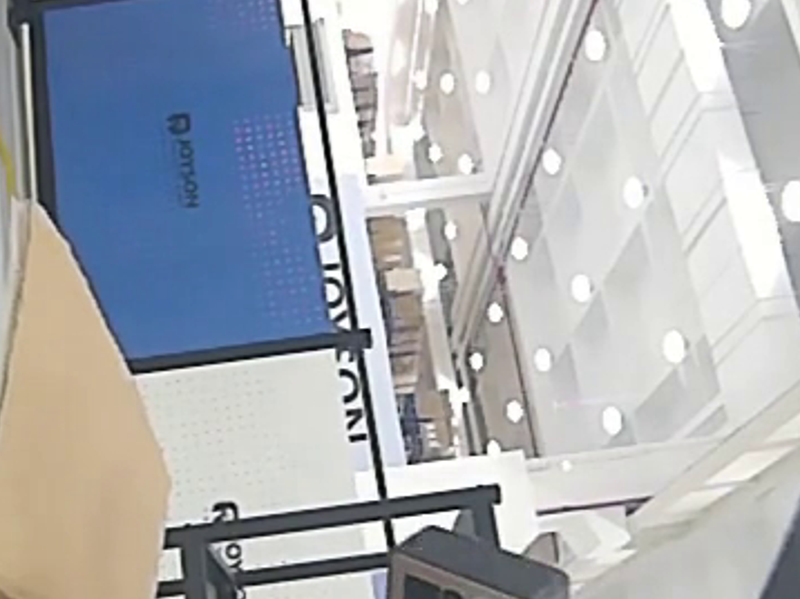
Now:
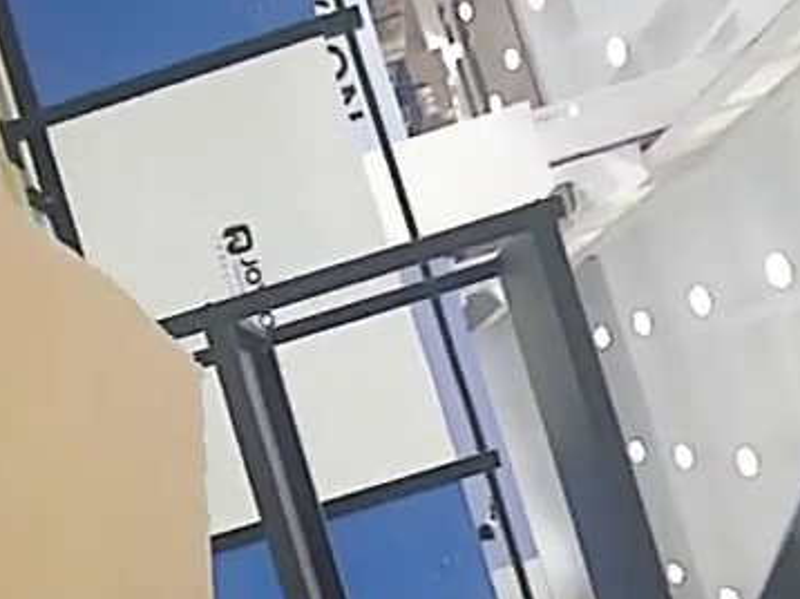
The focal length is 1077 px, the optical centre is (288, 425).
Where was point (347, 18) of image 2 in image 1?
[358, 338]
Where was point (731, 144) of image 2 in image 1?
[712, 523]
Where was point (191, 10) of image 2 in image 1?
[226, 308]
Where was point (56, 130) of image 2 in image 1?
hidden
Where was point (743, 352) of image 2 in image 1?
out of view
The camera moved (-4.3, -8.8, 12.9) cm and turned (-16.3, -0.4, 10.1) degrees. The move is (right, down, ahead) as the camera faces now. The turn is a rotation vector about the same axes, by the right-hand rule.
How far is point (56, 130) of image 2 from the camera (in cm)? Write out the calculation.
Match in image 1: hidden, so can't triangulate
Depth by eye ≈ 325.4 cm
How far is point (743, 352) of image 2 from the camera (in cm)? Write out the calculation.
Match in image 1: out of view, so can't triangulate
Depth by eye ≈ 597.2 cm
